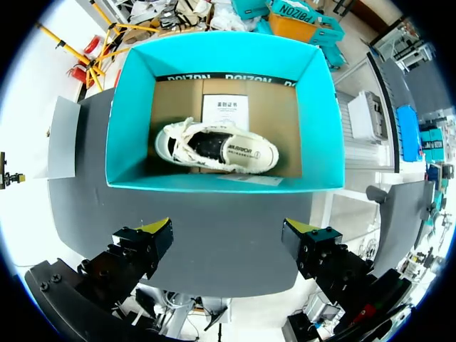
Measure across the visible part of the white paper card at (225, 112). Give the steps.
Actual size ~ 11.0 cm
Endpoints: (202, 112), (248, 112)
Size in pixels = 248 - 202 = 46 px
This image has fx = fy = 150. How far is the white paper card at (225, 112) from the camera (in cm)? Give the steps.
Distance = focal length * actual size / size in pixels = 150 * 11.0 / 46 = 35.9 cm
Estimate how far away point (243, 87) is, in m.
0.340
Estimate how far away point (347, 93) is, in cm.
99.0
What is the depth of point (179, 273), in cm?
35.1
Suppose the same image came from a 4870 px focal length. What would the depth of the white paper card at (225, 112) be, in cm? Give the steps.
Distance = focal length * actual size / size in pixels = 4870 * 11.0 / 46 = 1164.6 cm
